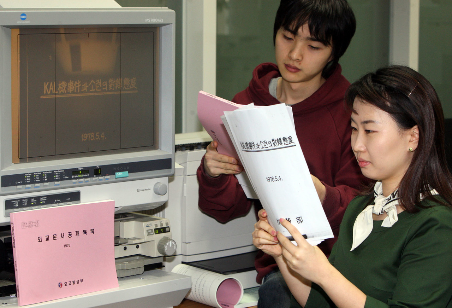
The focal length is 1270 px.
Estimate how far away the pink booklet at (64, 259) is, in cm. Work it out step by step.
Edge pixels: (13, 259), (114, 246)
Actual span ≈ 21.0 cm
Apparent span = √((114 − 13)² + (259 − 246)²) = 102 px
Distance from the camera = focal length × actual span ÷ apparent span = 1270 × 21.0 ÷ 102 = 261.5 cm
